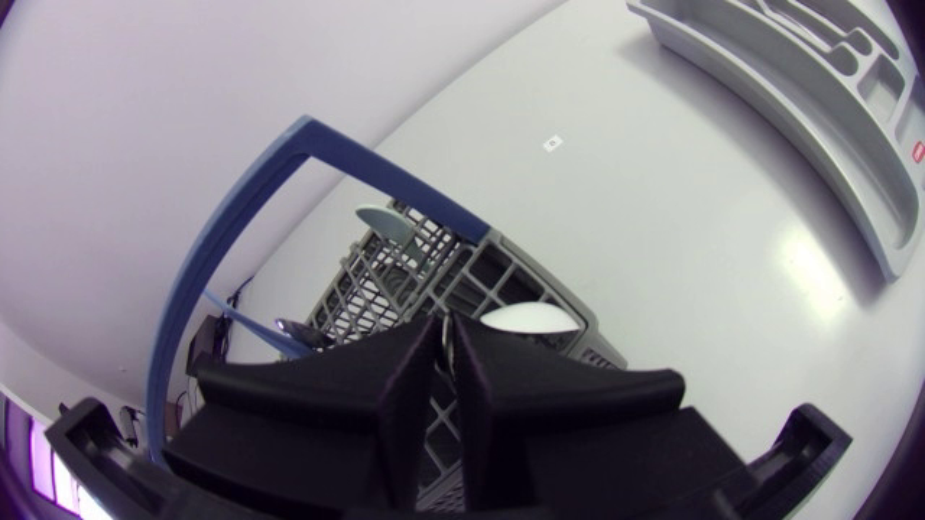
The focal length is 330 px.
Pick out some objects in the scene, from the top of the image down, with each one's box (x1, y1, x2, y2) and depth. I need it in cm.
- white spoon: [356, 205, 426, 266]; 17.2 cm
- metal spoon: [275, 318, 335, 351]; 15.7 cm

